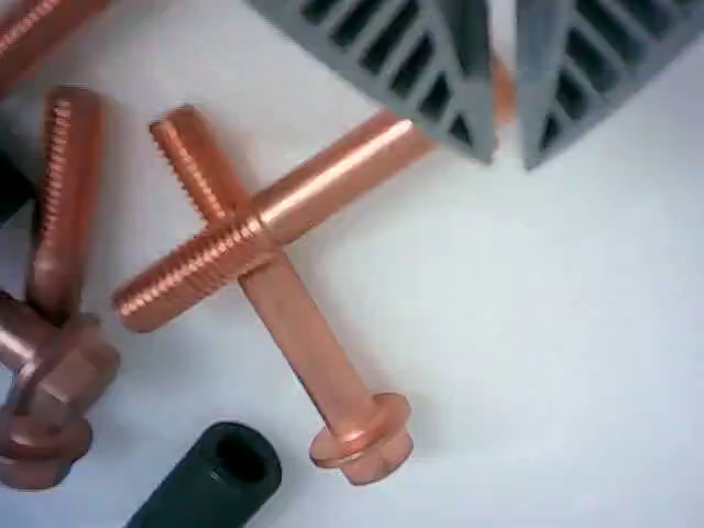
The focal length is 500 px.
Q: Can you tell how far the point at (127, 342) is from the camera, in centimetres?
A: 17.6 cm.
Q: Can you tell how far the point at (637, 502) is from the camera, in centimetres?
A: 15.4 cm.
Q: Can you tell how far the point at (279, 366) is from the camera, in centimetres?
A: 17.2 cm.
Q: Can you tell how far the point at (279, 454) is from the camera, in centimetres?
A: 16.4 cm.
